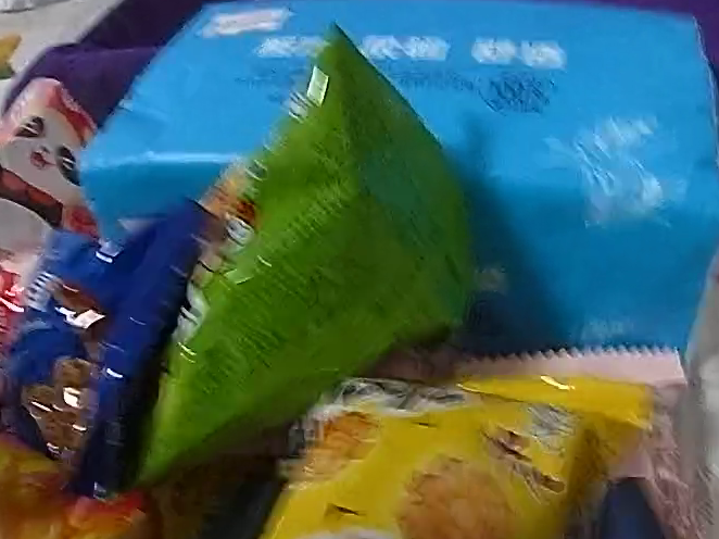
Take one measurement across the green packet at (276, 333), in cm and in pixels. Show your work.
Real size ≈ 7.6 cm
Endpoints: (175, 468), (429, 132)
Apparent size = √((429 - 175)² + (468 - 132)²) = 421 px
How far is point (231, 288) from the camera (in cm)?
10.5
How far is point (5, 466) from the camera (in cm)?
10.1
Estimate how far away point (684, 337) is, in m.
0.151
